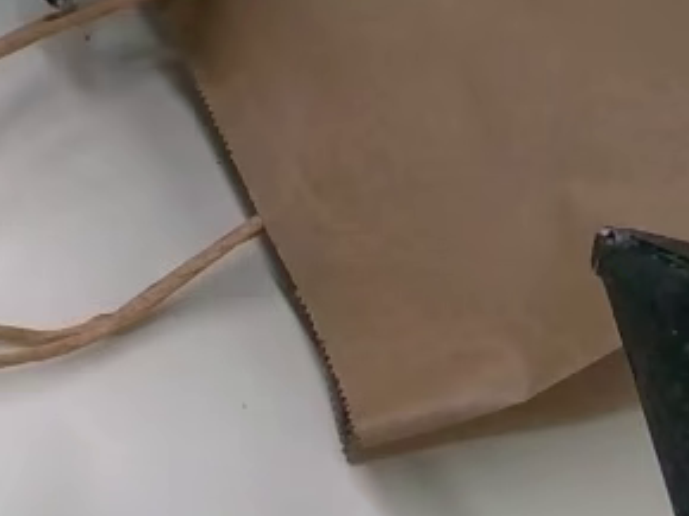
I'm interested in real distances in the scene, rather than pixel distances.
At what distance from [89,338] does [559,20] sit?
0.122 meters

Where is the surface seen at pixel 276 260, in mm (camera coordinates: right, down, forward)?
(-17, 1, 232)

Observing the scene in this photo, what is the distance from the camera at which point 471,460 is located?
0.716ft

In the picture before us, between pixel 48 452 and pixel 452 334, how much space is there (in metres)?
0.089

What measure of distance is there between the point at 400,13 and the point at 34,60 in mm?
104

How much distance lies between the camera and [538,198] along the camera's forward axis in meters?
0.190

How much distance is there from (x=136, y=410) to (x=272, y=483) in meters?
0.034

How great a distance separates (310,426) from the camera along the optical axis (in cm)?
21.4

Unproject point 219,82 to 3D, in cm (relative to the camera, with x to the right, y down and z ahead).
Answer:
(-3.2, -4.5, 23.8)

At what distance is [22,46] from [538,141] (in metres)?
0.127

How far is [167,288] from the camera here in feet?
0.714

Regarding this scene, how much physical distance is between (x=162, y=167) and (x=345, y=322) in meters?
0.066

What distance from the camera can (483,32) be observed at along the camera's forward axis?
7.94 inches

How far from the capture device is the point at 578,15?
19.2 cm

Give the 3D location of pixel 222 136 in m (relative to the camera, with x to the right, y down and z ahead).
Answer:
(-0.032, -0.032, 0.246)

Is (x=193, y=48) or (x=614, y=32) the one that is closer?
(x=614, y=32)

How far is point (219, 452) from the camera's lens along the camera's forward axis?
207 millimetres

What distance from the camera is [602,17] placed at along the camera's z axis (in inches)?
7.46

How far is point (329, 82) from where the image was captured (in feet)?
0.721
